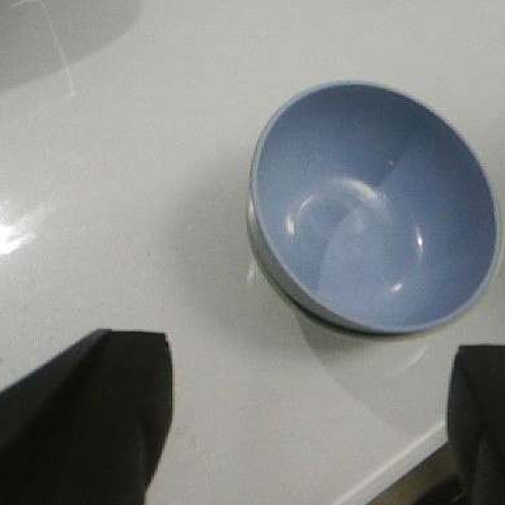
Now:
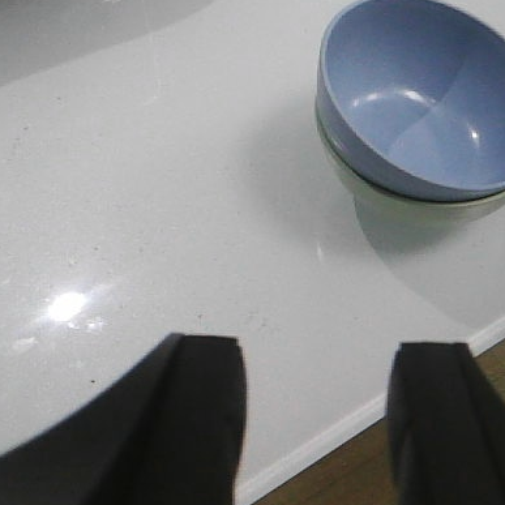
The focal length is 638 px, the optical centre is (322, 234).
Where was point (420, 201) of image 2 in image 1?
[360, 334]
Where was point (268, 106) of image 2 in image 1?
[194, 172]
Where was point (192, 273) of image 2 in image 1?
hidden
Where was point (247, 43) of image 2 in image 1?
[169, 89]
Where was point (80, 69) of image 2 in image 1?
out of view
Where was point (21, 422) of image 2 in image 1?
out of view
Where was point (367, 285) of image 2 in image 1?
[303, 395]
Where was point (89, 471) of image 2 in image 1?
on the gripper
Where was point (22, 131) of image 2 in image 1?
out of view
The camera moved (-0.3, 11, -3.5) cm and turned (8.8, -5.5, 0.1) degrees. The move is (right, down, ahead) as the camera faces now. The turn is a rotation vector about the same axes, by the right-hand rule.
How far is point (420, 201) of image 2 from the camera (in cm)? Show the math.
Same point in image 1: (360, 334)
Lens distortion: small
Without the rotation = (360, 334) rotated by (-8.8, 5.5, -0.1) degrees = (425, 439)
Parallax in y = 439 - 201 = 238 px
Pixels from centre = 439 - 234 = 205 px
Depth = (focal length × move down - pixels from centre × move ahead) / parallax = (638 × 11 - 205 × (-3.5)) / 238 = (7018 - (-717.5)) / 238 = 7735.5 / 238 = 32.5 cm
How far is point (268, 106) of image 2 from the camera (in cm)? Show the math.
Same point in image 1: (194, 172)
Lens distortion: small
Without the rotation = (194, 172) rotated by (-8.8, 5.5, -0.1) degrees = (257, 271)
Parallax in y = 271 - 106 = 165 px
Pixels from centre = 271 - 234 = 37 px
Depth = (focal length × move down - pixels from centre × move ahead) / parallax = (638 × 11 - 37 × (-3.5)) / 165 = (7018 - (-129.5)) / 165 = 7147.5 / 165 = 43.3 cm
